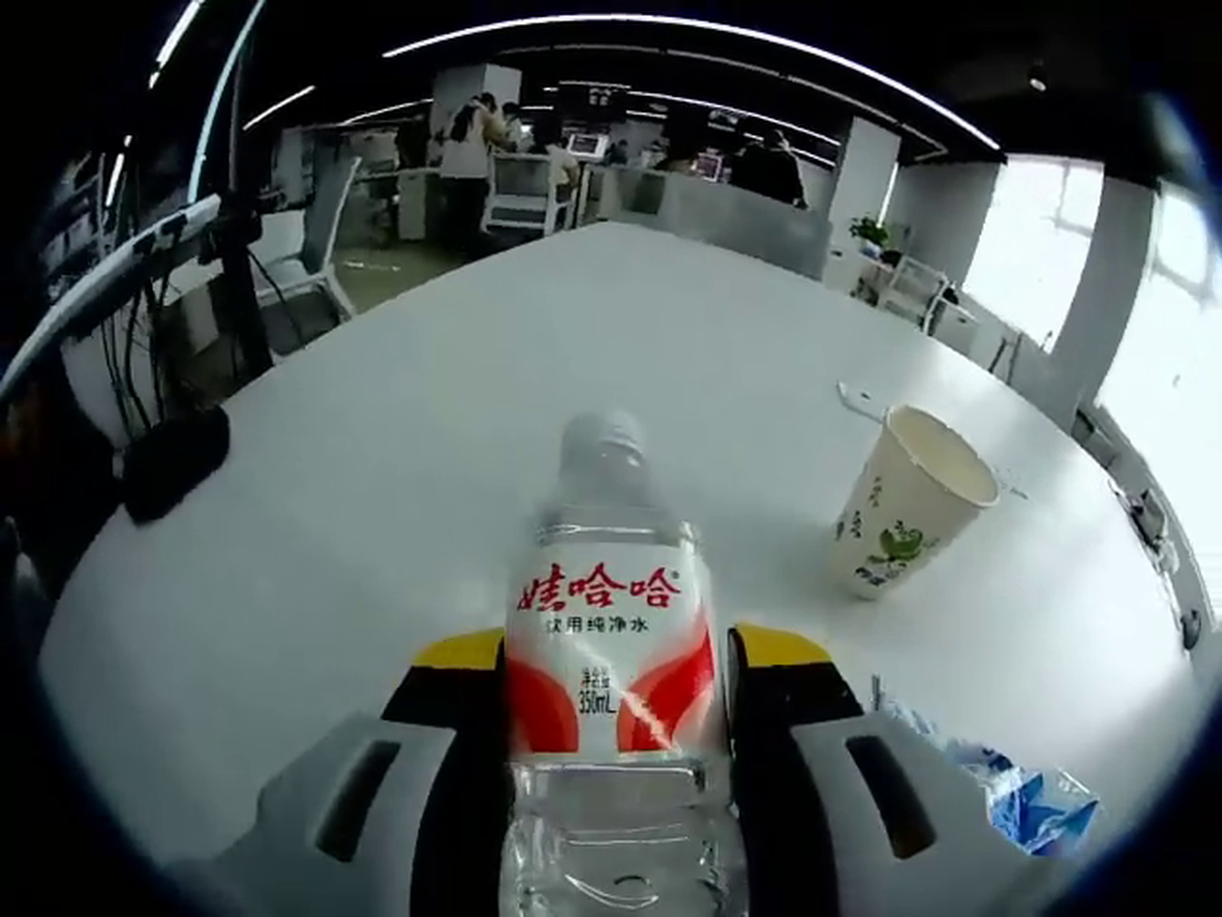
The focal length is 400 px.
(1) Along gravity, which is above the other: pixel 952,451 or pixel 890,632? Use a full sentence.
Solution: Of pixel 952,451 and pixel 890,632, pixel 952,451 is higher.
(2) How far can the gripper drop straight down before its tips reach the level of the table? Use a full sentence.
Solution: To bring its tips level with the table, the hand must descend 29 millimetres.
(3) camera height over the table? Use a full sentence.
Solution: The lens's height over the table is 147 millimetres.
